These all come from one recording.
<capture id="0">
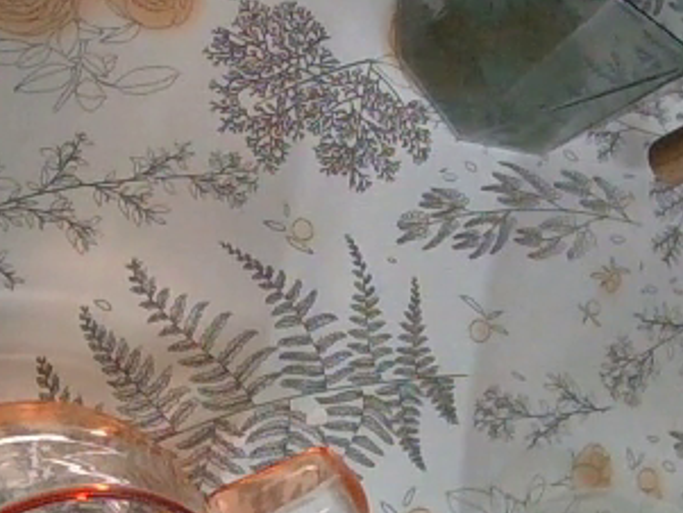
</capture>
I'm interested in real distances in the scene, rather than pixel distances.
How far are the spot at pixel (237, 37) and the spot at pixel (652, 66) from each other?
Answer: 129 millimetres
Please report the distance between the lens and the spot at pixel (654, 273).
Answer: 353 millimetres
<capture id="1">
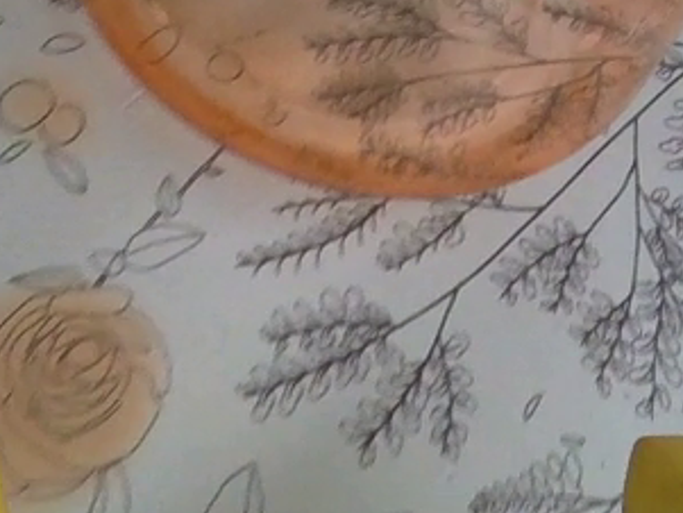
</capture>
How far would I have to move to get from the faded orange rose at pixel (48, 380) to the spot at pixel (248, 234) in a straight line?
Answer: 36 millimetres
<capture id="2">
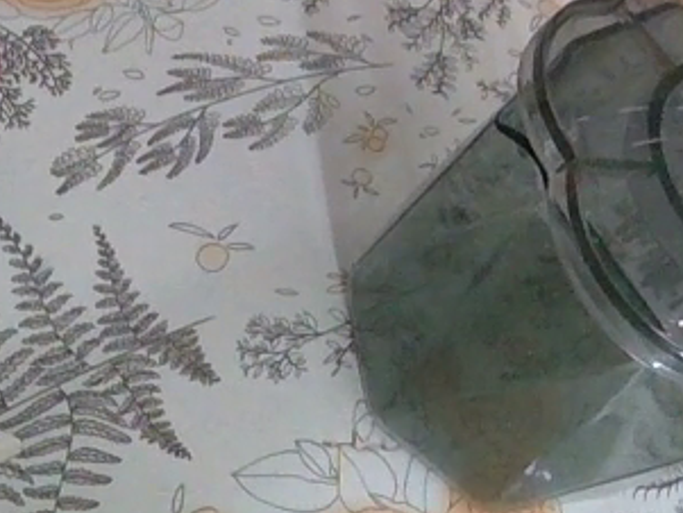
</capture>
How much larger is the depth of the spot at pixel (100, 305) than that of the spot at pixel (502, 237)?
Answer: 50 millimetres
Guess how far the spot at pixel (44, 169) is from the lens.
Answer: 224 millimetres
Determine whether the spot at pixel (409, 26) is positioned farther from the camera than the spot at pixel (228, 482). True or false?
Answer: True
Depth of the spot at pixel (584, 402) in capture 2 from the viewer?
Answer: 169 millimetres
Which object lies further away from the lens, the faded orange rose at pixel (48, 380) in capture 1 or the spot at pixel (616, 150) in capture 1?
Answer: The spot at pixel (616, 150) in capture 1
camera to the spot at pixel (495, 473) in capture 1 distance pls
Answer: 137 millimetres
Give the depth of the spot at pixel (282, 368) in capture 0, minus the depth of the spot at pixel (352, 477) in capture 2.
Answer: 54 millimetres
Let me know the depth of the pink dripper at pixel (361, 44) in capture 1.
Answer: 149 millimetres
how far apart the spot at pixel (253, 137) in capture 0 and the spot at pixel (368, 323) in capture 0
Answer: 71 millimetres
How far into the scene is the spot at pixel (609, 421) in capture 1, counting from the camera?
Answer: 144 millimetres
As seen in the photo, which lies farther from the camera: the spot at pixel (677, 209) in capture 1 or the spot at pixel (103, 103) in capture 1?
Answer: The spot at pixel (677, 209) in capture 1
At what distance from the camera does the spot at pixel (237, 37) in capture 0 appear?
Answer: 285 millimetres
